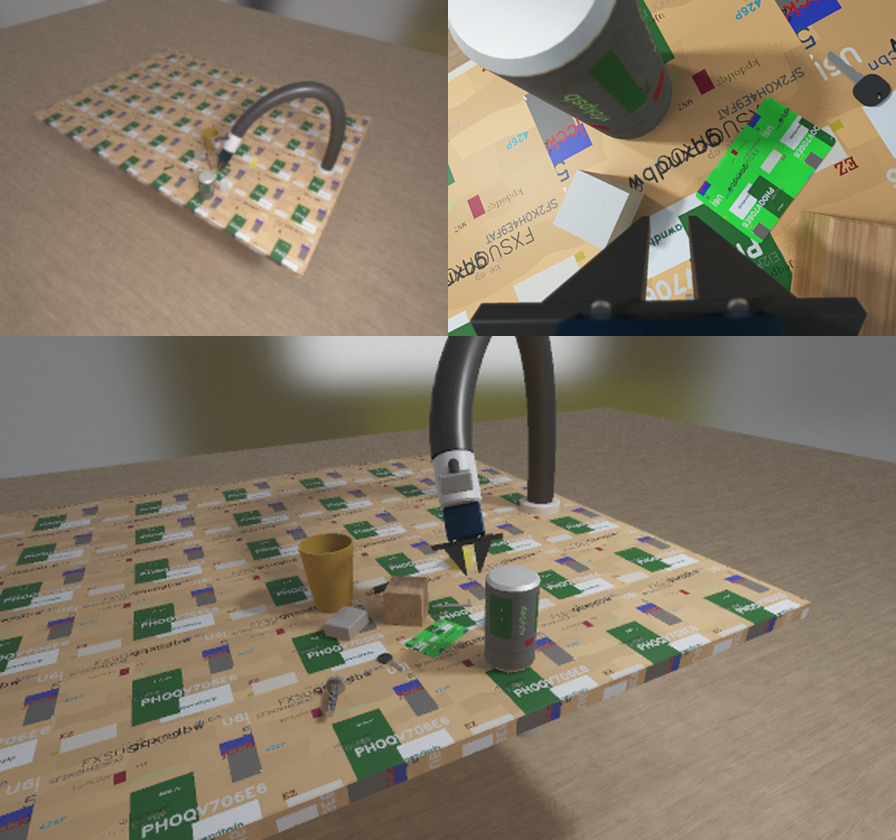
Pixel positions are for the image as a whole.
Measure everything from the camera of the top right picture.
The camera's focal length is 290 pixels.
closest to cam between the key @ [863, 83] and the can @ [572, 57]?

can

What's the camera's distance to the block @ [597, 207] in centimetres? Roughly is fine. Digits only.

17

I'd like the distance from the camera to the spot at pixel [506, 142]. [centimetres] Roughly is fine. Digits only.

23

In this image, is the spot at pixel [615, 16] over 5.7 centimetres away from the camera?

yes

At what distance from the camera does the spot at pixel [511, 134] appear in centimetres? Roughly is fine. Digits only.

23

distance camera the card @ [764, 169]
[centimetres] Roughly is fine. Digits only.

20

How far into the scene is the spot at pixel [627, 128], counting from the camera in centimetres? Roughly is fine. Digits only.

18

